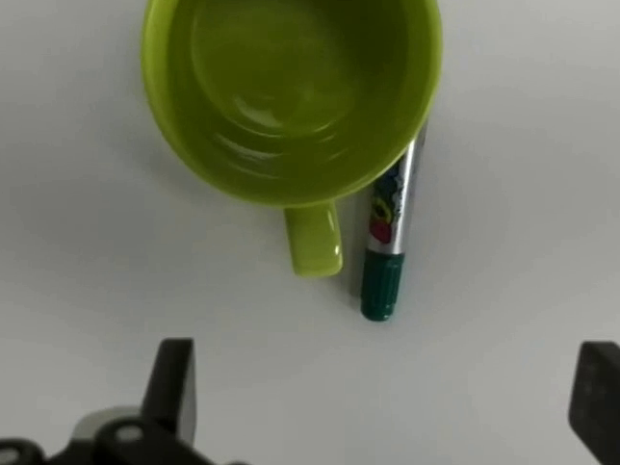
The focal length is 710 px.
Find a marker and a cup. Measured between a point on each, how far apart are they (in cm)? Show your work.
Marker: at (392, 221), depth ≈ 29.4 cm
Cup: at (281, 65), depth ≈ 28.2 cm
Difference across the image ≈ 7.7 cm
Depth difference = 29.4 − 28.2 = 1.2 cm
Total distance = √(difference across the image² + depth difference²) = √(7.7² + 1.2²) = 7.8 cm
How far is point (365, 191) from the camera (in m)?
0.309
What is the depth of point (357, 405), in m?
0.347
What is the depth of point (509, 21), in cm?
28.5
